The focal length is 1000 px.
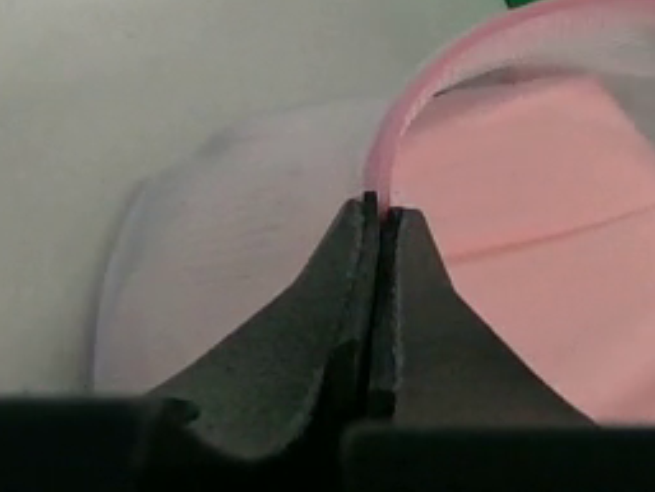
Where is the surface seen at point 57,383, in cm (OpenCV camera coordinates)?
(-7.1, 3.6, 28.1)

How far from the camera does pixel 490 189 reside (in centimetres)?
20.0

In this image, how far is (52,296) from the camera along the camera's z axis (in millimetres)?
283

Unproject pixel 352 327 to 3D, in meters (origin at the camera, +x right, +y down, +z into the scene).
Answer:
(0.003, 0.008, 0.099)

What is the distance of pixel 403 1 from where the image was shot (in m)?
0.399

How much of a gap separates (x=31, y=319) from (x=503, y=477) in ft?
0.851

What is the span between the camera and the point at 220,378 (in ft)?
0.285

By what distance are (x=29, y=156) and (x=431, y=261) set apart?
0.627ft

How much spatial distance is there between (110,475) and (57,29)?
0.276 meters

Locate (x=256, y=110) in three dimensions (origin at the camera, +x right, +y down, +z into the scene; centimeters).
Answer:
(-2.4, -4.6, 33.9)

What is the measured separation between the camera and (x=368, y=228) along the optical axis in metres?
0.133

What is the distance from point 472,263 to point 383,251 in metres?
0.081

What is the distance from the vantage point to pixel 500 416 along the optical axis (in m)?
0.080

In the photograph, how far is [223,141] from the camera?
325 millimetres

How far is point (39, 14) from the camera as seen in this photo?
290mm

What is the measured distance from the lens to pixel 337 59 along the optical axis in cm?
36.8

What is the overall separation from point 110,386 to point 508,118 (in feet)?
0.463
